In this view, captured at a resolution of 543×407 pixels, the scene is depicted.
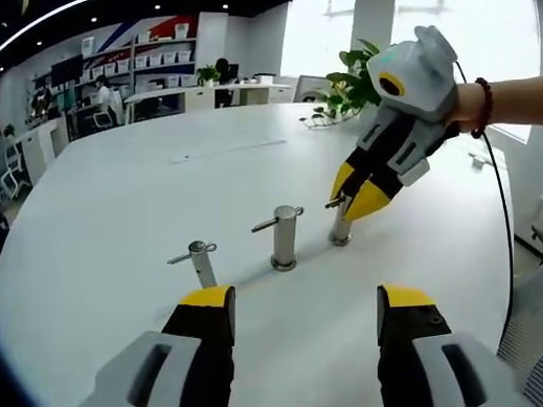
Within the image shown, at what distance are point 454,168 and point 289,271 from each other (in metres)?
0.611

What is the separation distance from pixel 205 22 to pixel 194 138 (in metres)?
5.419

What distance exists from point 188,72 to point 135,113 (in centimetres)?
186.4

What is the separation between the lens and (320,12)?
2642 millimetres

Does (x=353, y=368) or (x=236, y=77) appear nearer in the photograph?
(x=353, y=368)

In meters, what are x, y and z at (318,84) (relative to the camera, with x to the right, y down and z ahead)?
(0.443, -1.192, 1.949)

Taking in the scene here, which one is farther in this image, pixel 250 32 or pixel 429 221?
pixel 250 32

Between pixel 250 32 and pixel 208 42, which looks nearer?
pixel 208 42

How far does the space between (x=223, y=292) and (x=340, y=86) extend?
84.3 cm

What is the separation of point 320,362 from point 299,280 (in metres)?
0.084

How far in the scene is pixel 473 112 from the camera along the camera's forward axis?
0.131 m

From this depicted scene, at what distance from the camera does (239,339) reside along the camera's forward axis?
15.0cm

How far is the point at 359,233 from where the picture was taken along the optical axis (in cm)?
25.9

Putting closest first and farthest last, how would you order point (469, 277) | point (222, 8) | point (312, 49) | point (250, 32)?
point (469, 277) < point (312, 49) < point (222, 8) < point (250, 32)

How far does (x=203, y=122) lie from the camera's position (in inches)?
28.70

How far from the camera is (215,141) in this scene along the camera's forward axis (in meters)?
0.545

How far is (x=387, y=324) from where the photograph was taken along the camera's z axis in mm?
70

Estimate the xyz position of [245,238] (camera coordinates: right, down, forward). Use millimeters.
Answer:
(-30, 40, 252)

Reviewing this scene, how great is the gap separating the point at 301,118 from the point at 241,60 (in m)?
5.356

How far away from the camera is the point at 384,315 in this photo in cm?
7.8

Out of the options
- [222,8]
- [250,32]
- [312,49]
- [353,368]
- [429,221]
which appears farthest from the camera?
[250,32]

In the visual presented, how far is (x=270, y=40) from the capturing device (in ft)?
12.888

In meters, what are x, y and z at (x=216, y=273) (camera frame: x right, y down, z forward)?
(-0.056, 0.069, 0.207)
